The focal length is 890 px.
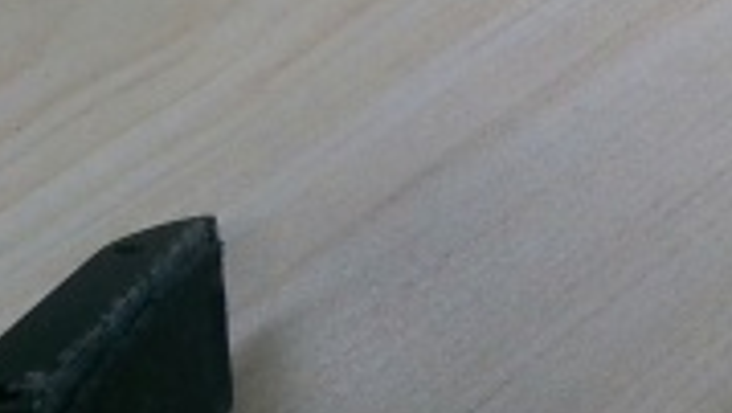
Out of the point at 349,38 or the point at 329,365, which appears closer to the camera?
the point at 329,365

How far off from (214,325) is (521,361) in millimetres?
38

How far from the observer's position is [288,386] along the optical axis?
0.361 feet

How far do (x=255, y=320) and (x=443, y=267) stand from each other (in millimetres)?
25

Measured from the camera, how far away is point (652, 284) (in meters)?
0.109

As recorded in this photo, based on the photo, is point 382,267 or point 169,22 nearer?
point 382,267

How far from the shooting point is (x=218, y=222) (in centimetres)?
12.2

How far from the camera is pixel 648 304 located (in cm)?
10.8

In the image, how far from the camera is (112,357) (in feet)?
0.222

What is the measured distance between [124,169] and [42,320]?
5.9cm

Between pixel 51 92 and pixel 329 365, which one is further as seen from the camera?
pixel 51 92

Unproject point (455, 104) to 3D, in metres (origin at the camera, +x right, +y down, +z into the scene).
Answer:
(0.013, -0.014, 0.126)

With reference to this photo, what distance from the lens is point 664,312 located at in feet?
0.351

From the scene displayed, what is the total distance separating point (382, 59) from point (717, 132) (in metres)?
0.049

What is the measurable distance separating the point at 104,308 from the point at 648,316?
66 millimetres

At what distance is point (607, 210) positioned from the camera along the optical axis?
0.115 meters

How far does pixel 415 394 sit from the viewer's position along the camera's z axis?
107mm

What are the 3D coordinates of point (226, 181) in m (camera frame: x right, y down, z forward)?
(-0.018, -0.003, 0.124)

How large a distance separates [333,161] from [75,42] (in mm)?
45

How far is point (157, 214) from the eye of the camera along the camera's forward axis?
4.87 inches

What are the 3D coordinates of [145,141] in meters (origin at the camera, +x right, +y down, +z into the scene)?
(-0.030, -0.009, 0.129)
